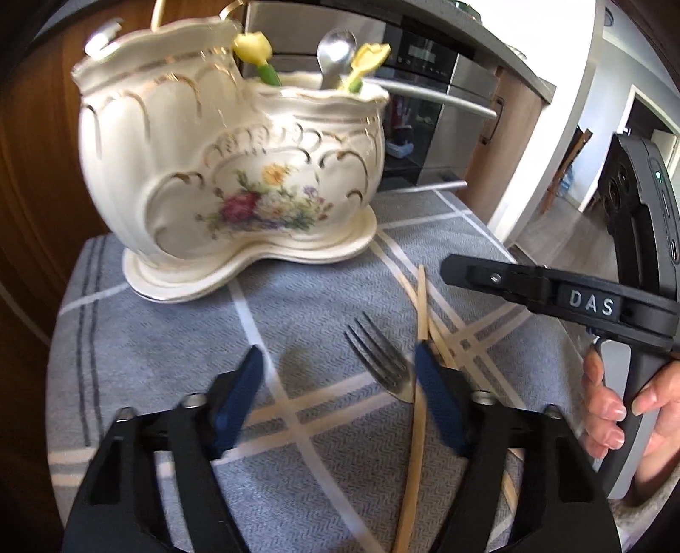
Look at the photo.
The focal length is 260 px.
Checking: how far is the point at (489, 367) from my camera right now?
Approximately 15.0 centimetres

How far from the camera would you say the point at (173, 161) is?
Approximately 7.7 centimetres

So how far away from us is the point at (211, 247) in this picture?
Approximately 12.8 centimetres

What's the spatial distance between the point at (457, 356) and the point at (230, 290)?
Approximately 15.5 centimetres

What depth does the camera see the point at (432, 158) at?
Approximately 52.6 centimetres

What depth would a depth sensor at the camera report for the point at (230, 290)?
Approximately 16.1 centimetres

